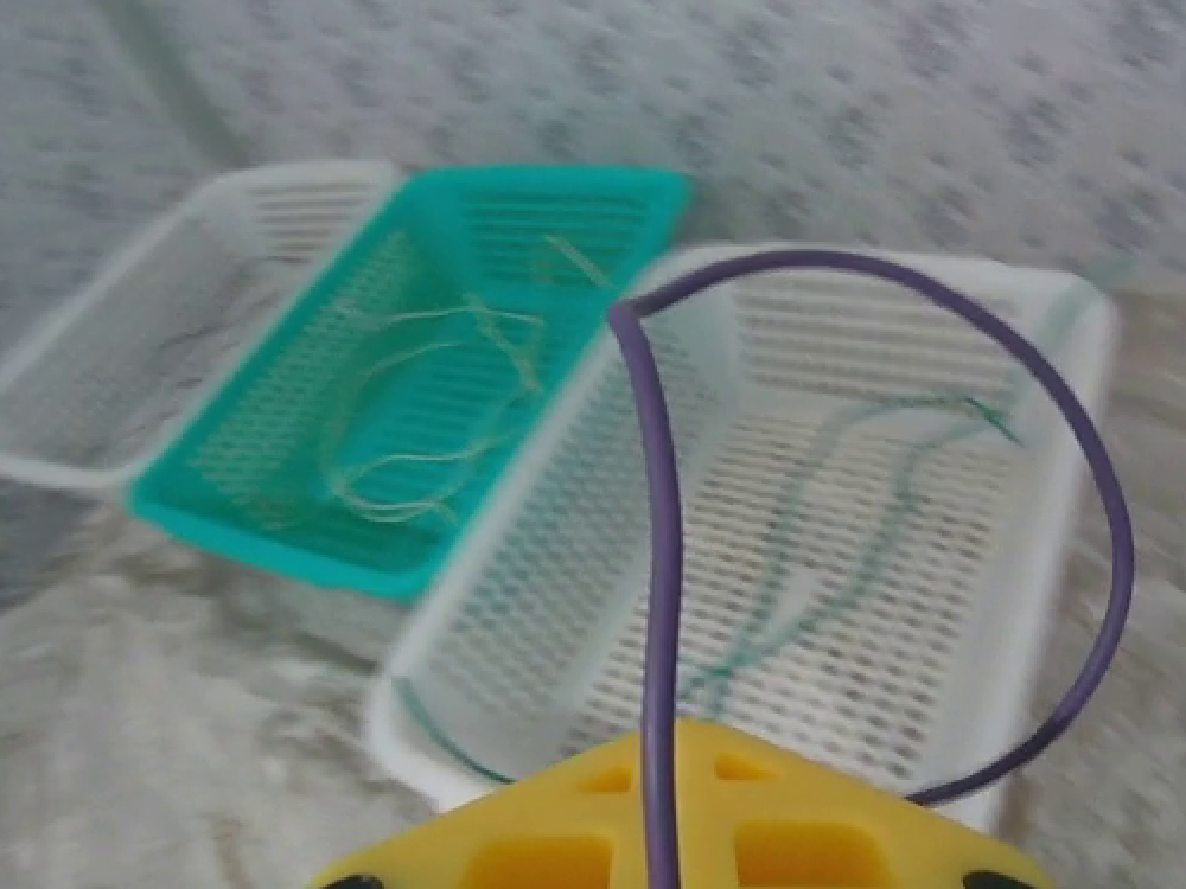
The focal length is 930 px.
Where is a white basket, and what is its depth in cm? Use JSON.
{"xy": [91, 394], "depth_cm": 77.8}
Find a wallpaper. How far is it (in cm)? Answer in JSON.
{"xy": [1033, 53], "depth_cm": 53.2}
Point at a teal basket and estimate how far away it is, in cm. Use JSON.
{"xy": [338, 465], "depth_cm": 68.1}
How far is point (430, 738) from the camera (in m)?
0.41
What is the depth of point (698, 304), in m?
0.57
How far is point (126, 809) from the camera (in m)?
0.54
